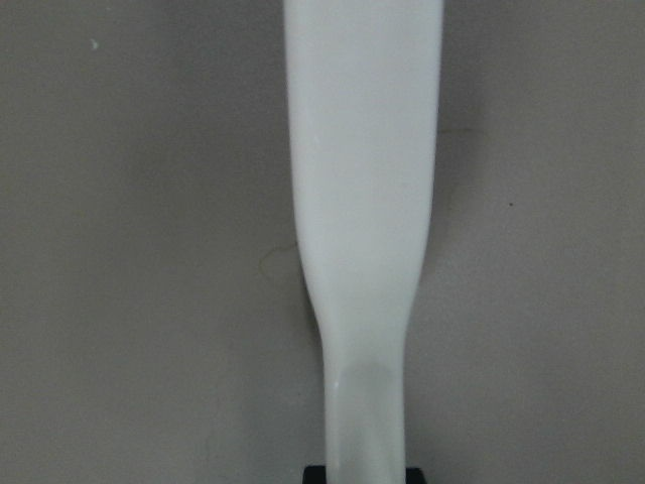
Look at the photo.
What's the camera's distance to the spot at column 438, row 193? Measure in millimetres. 193 millimetres
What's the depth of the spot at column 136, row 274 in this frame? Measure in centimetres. 20.5 centimetres
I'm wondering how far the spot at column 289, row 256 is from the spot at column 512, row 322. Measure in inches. 4.1 inches
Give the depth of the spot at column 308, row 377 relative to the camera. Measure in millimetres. 221 millimetres
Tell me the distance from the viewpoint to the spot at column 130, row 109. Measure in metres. 0.183 metres
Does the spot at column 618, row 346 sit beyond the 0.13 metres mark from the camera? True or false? true
